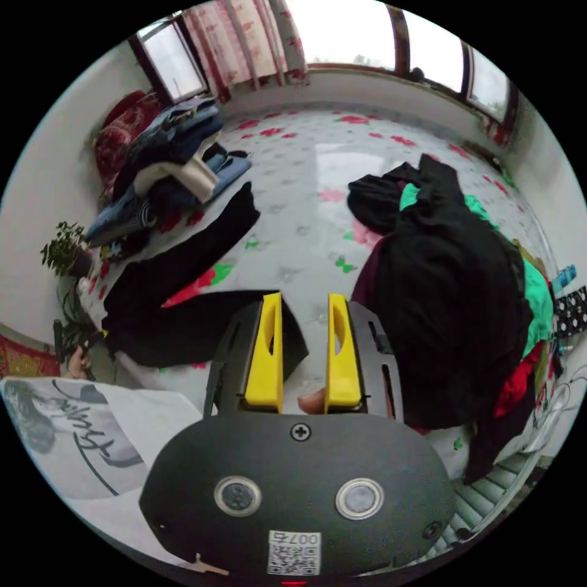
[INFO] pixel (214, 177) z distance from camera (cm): 50.5
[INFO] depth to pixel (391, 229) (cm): 42.0
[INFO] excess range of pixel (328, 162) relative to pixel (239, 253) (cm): 11.0
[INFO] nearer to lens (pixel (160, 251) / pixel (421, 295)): pixel (421, 295)
